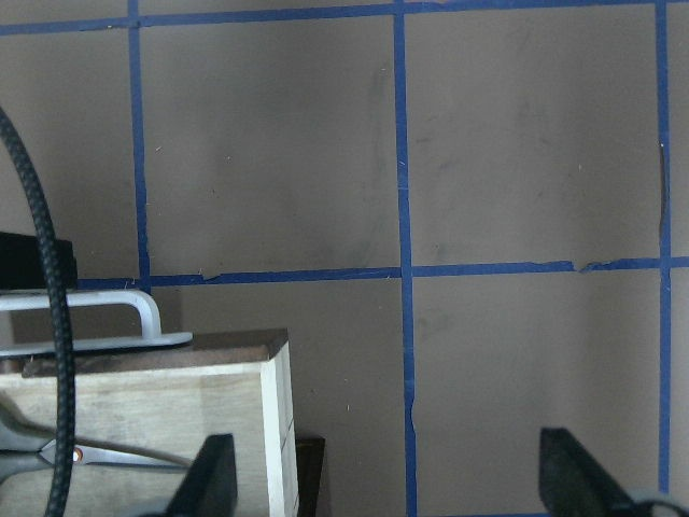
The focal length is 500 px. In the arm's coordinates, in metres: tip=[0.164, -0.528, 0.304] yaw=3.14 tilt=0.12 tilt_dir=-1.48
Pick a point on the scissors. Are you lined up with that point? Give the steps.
Scissors: pixel (27, 447)
Going straight down, the gripper lands at: (366, 325)
Gap right in the image ≈ -0.238 m
Gap up in the image ≈ -0.063 m
Image right, in the arm's axes = (cos(yaw), sin(yaw)) = (cos(3.14), sin(3.14)) = (-1.000, 0.002)
Image up, in the arm's axes = (-sin(yaw), cos(yaw)) = (-0.002, -1.000)
Move = gap right × image right + gap up × image up = -0.238 × (-1.000, 0.002) + (-0.063) × (-0.002, -1.000) = (0.238, 0.063) m
Target = tip + move = (0.164, -0.528) + (0.238, 0.063) = (0.402, -0.465) m
Length of the move = √(0.238² + 0.063²) = 0.246 m
Lined up (within 0.02 m)? 0.246 ≥ 0.02, so no
